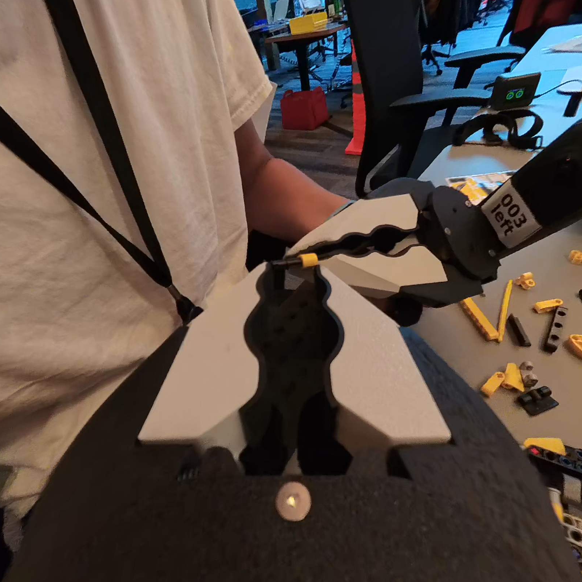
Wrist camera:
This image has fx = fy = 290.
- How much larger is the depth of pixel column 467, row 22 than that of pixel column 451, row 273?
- 302.6 centimeters
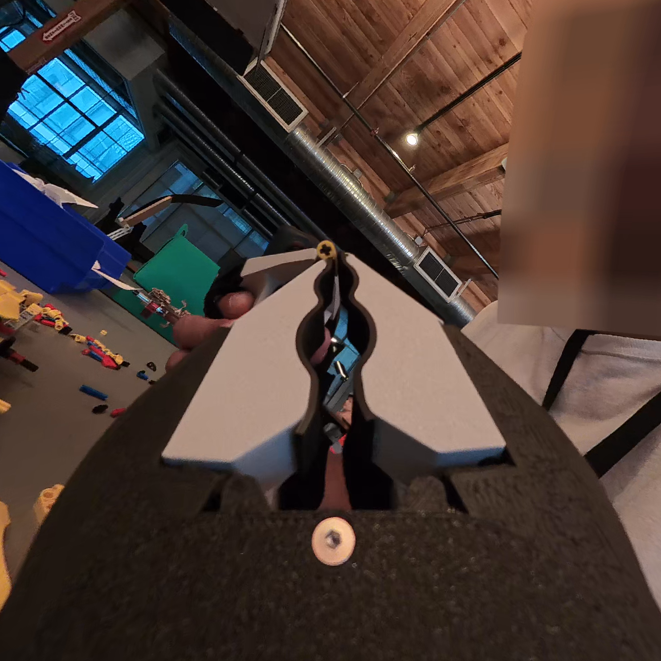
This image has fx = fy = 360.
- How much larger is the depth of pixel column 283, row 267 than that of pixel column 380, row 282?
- 6.7 centimeters
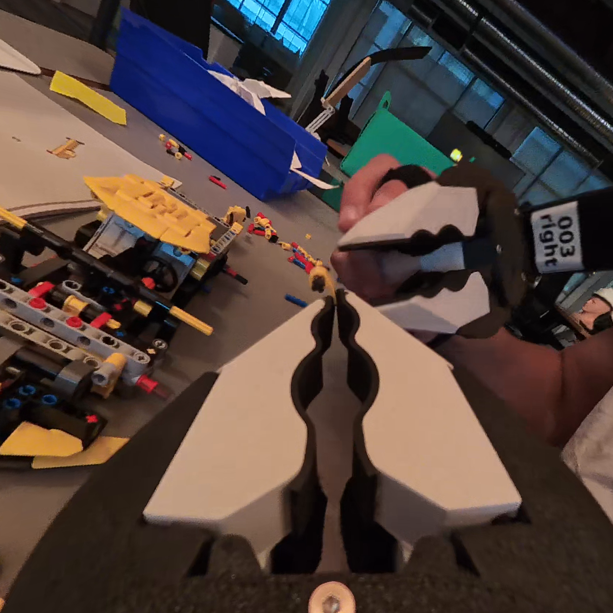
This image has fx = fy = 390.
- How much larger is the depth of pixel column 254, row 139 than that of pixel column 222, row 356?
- 30.6 centimeters
